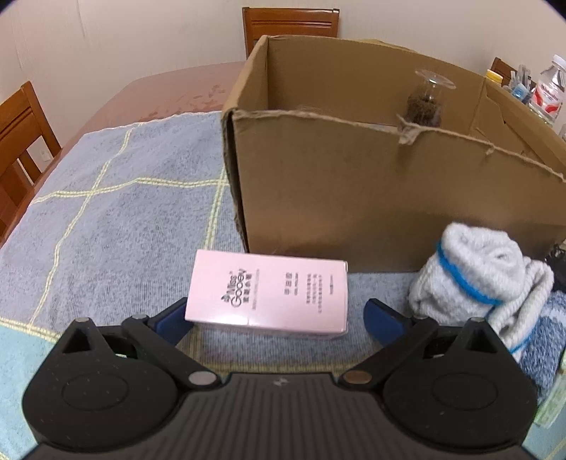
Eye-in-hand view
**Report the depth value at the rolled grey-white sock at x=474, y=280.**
The rolled grey-white sock at x=474, y=280 sits about 9.0 cm away.

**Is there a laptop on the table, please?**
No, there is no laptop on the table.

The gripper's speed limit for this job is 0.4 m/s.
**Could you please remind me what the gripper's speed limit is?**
0.4 m/s

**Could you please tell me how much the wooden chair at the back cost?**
I'm afraid the photo can't show what the chair cost.

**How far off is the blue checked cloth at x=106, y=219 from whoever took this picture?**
19.4 cm.

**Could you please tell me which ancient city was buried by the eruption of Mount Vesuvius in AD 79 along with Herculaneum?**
Pompeii was buried by that eruption along with Herculaneum.

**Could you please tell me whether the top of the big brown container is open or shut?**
The top of the big brown container is open.

